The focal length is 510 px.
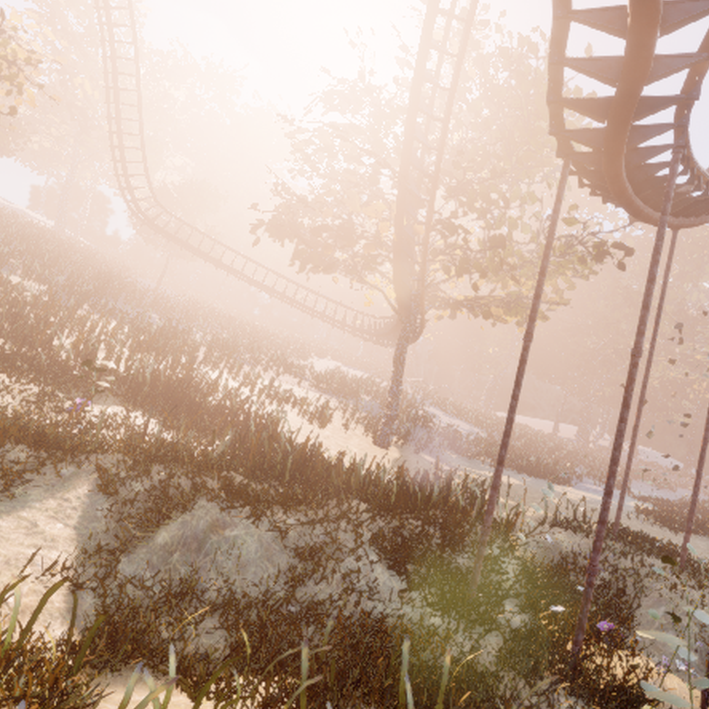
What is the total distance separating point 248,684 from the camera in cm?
647

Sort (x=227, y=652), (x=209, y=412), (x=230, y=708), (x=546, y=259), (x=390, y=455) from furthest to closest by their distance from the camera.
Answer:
(x=390, y=455) → (x=209, y=412) → (x=546, y=259) → (x=227, y=652) → (x=230, y=708)

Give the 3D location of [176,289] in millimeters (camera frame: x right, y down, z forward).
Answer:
(-20680, -7681, 63593)

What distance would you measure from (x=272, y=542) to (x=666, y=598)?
9.89 m

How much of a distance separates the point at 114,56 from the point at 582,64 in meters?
36.1

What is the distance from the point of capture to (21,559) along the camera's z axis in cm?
791

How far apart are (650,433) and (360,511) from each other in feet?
46.2

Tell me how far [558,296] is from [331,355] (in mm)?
31257

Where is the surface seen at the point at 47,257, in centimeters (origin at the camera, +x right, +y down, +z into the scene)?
(-1852, -591, 3366)

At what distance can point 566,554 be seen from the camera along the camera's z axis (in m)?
13.5

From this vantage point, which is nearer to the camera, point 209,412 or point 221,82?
point 209,412

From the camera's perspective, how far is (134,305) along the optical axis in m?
34.3

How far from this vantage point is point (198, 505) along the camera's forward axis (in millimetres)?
9717

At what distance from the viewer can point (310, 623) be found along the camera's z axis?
28.1 feet

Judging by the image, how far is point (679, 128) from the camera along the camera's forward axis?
28.5 ft

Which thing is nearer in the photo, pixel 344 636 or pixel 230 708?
pixel 230 708

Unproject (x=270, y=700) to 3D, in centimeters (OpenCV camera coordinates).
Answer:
(-101, 436, 659)

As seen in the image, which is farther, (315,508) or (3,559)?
(315,508)

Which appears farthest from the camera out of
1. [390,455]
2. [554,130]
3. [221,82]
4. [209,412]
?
[221,82]

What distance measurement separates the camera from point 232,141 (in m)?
75.1

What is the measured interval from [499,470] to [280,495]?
4451mm

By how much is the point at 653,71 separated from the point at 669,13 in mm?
909

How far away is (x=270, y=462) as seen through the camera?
1390 centimetres
